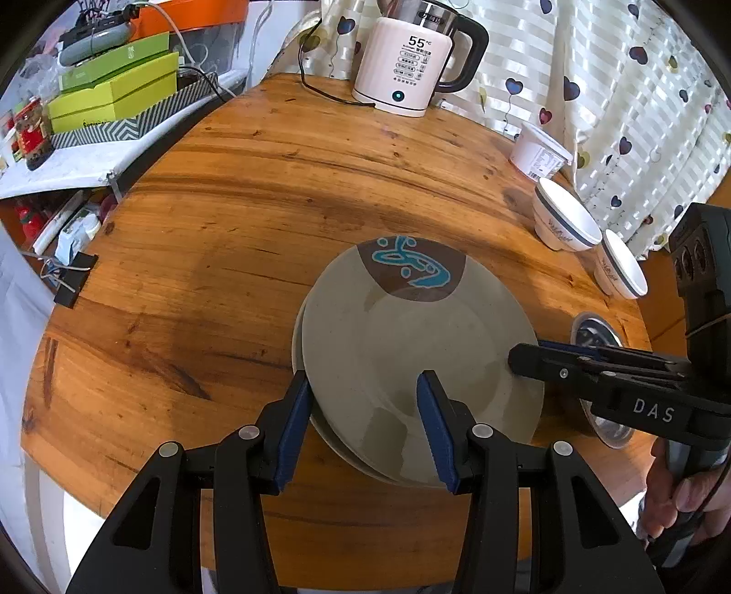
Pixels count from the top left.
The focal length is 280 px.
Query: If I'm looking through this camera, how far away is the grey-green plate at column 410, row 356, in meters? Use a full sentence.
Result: In this image, the depth of the grey-green plate at column 410, row 356 is roughly 0.146 meters.
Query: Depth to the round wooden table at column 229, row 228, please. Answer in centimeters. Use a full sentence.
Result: The range from the camera to the round wooden table at column 229, row 228 is 19.6 centimeters.
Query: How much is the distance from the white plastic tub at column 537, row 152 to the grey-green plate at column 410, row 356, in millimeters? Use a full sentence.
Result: As the crow flies, the white plastic tub at column 537, row 152 to the grey-green plate at column 410, row 356 is 467 millimeters.
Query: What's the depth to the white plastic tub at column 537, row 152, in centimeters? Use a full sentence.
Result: From where the picture was taken, the white plastic tub at column 537, row 152 is about 37.1 centimeters away.
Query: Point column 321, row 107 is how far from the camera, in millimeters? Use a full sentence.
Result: From the viewpoint of this photo, point column 321, row 107 is 356 millimeters away.
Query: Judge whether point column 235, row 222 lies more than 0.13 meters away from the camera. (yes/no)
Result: Yes
